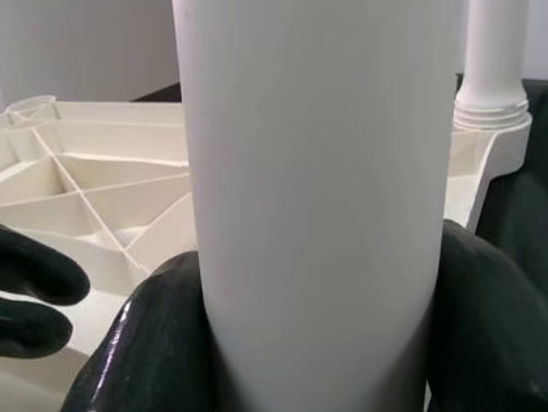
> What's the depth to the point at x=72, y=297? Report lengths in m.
0.217 metres
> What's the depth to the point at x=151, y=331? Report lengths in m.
0.066 metres
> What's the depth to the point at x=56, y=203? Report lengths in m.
0.329 metres
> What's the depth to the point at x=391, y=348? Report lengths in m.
0.069 metres
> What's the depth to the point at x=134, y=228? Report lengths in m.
0.330 metres
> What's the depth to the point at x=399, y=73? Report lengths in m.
0.061 metres
